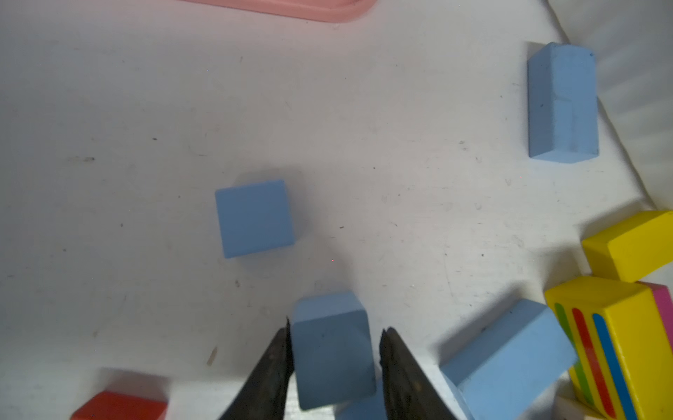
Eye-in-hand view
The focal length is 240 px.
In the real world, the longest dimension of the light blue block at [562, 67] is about 62 mm.
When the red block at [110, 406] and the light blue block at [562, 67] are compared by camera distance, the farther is the light blue block.
